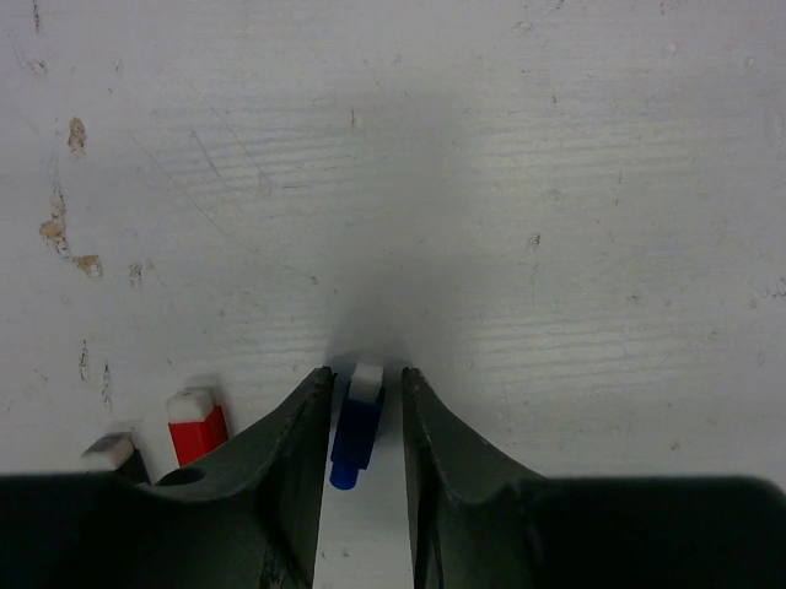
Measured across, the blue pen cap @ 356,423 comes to 1.2 cm.
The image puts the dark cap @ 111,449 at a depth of 15.2 cm.
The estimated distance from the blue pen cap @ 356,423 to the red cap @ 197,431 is 5.0 cm.
